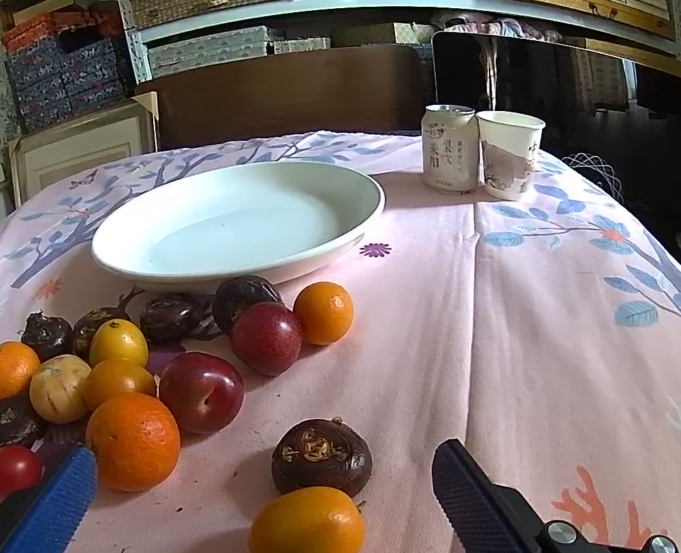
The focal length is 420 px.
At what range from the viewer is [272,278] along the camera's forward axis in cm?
26.7

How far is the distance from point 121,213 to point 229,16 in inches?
40.49

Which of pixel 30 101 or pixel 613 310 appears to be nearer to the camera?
pixel 613 310

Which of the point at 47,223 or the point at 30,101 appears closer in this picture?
the point at 47,223

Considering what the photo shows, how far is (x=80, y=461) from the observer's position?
0.275ft

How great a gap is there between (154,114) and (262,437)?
126.4cm

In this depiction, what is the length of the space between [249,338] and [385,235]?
185mm

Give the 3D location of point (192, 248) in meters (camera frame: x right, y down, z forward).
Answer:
(-0.127, -0.026, 0.347)

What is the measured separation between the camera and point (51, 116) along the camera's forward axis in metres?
1.261

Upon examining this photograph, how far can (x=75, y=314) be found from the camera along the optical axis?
0.284 meters

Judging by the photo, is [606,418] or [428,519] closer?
[428,519]

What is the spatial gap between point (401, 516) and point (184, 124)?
1326 mm

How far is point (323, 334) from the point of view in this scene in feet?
0.763

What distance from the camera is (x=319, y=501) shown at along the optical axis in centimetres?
12.6

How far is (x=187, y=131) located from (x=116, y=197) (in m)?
0.814

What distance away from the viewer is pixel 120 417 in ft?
0.487

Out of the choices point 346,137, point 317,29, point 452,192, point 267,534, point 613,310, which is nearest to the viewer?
point 267,534

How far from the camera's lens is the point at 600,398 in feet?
0.617

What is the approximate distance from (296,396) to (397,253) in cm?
16.2

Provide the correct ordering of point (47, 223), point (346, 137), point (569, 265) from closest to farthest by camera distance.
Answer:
point (569, 265), point (47, 223), point (346, 137)

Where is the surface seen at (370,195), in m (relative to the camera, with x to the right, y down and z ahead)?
(0.027, -0.071, 0.369)

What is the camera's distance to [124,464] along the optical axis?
0.460 ft

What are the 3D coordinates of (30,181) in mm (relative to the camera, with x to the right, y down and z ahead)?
(-1113, -395, 1217)
